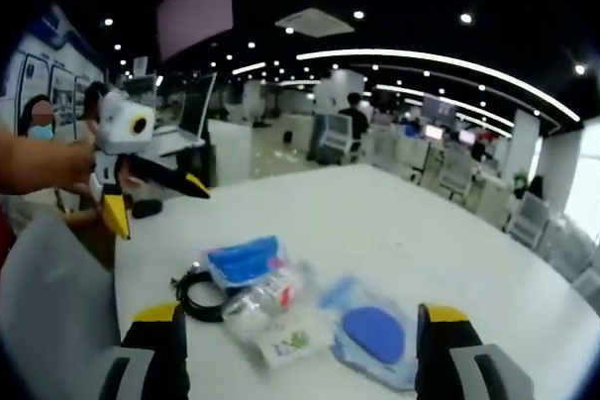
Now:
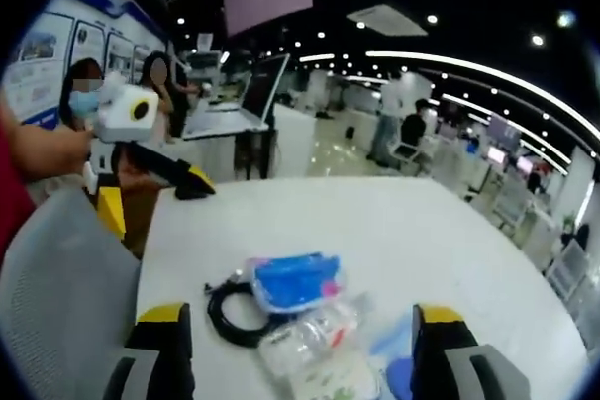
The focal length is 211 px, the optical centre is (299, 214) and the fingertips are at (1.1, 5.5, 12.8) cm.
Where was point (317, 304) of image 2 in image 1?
[265, 275]
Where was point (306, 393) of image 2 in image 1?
[267, 343]
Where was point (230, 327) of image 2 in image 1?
[197, 307]
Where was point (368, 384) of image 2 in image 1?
[323, 331]
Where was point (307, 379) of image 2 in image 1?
[265, 330]
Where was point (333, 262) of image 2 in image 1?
[272, 240]
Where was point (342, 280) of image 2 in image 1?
[284, 254]
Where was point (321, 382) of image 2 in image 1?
[278, 331]
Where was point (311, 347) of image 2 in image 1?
[264, 306]
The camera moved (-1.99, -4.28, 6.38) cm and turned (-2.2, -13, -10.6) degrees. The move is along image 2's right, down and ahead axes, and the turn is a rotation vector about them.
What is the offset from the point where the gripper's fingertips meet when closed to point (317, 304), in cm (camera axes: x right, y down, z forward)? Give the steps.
In image 1: (265, 275)
Lens distortion: too large to triangulate
Estimated depth ≈ 28.2 cm
Right of the camera ≈ 2.6 cm
Down from the camera ≈ 12.9 cm
From the fingertips = (right, down, depth) − fingertips = (2.6, 12.9, 28.2) − (1.1, 5.5, 12.8) = (1.5, 7.4, 15.4) cm
If I closed now, would that point be between the fingertips? no
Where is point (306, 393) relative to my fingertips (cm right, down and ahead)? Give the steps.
In image 1: (267, 343)
Lens distortion: too large to triangulate
Estimated depth ≈ 14.5 cm
Right of the camera ≈ 0.7 cm
Down from the camera ≈ 16.9 cm
From the fingertips = (right, down, depth) − fingertips = (0.7, 16.9, 14.5) − (1.1, 5.5, 12.8) = (-0.4, 11.4, 1.7) cm
If I closed now, would that point be between the fingertips? no
